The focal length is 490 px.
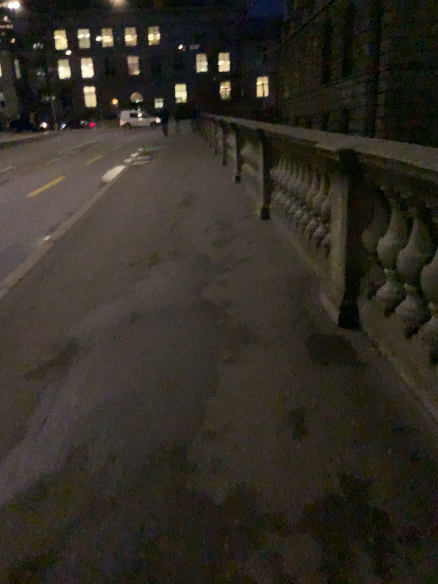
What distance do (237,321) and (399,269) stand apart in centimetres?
112

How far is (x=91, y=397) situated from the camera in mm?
2457

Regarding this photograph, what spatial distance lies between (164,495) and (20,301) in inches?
103

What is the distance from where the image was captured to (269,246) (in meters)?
4.77

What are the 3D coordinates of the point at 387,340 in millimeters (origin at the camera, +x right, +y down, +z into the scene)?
(854, 273, 2459)

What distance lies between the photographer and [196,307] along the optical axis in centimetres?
346

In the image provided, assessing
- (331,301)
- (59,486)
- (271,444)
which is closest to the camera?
(59,486)

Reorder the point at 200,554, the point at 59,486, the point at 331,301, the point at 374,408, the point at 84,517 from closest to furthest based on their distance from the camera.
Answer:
the point at 200,554 < the point at 84,517 < the point at 59,486 < the point at 374,408 < the point at 331,301

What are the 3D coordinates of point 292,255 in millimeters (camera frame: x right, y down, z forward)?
(672, -273, 4441)

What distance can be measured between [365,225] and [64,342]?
1.98 meters

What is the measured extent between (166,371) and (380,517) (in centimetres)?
135

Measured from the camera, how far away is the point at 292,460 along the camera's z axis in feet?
6.26

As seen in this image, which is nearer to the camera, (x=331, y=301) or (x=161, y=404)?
(x=161, y=404)

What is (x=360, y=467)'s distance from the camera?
1832 mm

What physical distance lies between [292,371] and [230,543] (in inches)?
43.3

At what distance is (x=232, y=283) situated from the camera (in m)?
3.88

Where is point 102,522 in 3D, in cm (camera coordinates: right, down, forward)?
(-40, 82, 168)

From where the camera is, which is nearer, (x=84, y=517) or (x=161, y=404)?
(x=84, y=517)

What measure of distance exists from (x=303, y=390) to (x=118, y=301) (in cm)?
181

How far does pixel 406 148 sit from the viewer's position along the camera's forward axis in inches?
88.1

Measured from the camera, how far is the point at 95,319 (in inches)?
135

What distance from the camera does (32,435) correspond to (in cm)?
220

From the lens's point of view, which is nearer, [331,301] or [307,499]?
[307,499]
